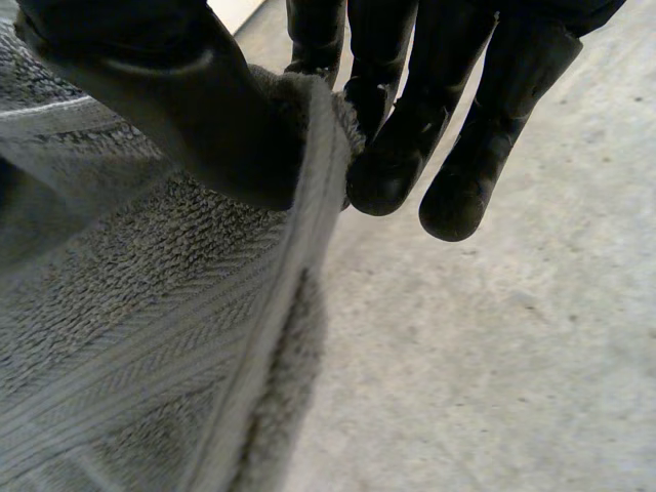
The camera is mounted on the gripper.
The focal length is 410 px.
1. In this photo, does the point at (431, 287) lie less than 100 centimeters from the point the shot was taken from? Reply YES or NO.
YES
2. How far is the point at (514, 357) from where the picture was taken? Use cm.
It's about 62.7 centimeters away.
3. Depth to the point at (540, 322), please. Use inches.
About 24.5 inches.
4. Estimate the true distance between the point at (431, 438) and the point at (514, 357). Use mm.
The distance is about 185 millimeters.
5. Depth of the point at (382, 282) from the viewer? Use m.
Around 0.732 meters.
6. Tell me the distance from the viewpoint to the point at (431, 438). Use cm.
Looks like 64.5 centimeters.
